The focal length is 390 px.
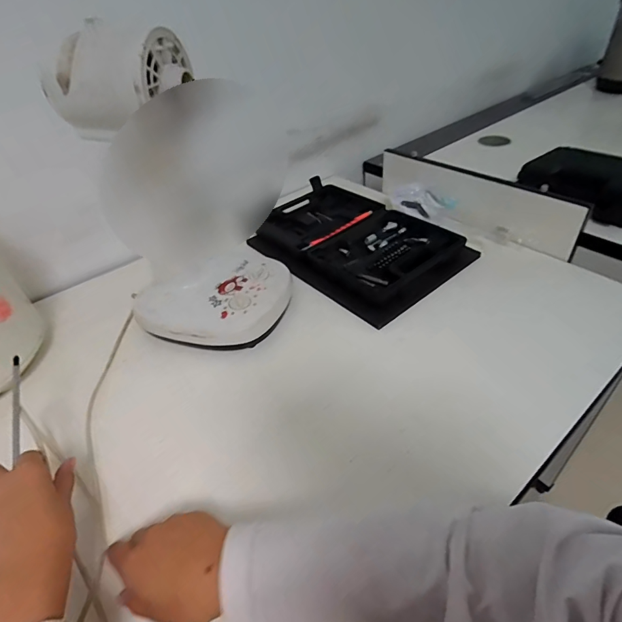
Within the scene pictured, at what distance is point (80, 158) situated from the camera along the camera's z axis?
0.67m

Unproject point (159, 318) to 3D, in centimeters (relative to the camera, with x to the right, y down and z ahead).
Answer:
(-20.5, 1.1, 53.5)

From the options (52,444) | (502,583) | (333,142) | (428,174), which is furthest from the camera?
(333,142)

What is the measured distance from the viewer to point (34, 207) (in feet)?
2.15

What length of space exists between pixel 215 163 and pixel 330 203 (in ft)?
0.91

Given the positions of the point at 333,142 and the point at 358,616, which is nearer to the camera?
the point at 358,616

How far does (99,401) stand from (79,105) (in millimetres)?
338

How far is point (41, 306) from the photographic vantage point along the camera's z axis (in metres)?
0.63

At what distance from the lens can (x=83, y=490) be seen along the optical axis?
0.41 meters

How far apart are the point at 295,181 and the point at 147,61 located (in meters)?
0.57

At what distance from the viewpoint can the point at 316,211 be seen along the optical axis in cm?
77.8

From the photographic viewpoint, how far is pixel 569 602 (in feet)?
0.72

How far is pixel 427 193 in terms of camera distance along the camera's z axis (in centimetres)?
71.4

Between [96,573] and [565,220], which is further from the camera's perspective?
[565,220]

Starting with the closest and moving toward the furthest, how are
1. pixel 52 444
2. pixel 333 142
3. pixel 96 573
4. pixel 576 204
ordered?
pixel 96 573 < pixel 52 444 < pixel 576 204 < pixel 333 142

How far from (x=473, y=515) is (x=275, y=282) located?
39.1cm

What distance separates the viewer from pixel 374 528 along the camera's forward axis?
0.962ft

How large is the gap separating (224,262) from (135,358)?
19.6 centimetres

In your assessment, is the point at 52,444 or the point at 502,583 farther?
the point at 52,444

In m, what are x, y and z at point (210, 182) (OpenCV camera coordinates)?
(-0.218, -0.280, 0.857)

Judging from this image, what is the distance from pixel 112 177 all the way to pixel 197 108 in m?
0.23

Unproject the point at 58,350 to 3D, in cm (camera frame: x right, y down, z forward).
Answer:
(-36.2, 5.6, 56.8)
